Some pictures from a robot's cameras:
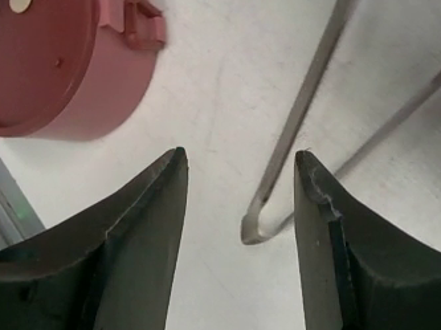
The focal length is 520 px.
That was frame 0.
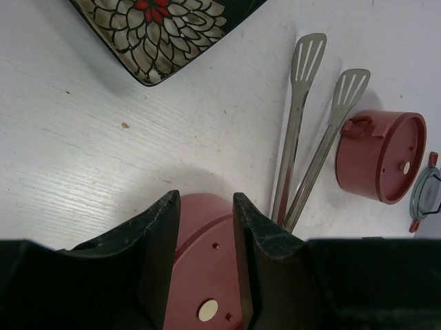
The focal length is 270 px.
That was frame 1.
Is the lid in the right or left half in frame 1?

Right

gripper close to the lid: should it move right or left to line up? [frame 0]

Left

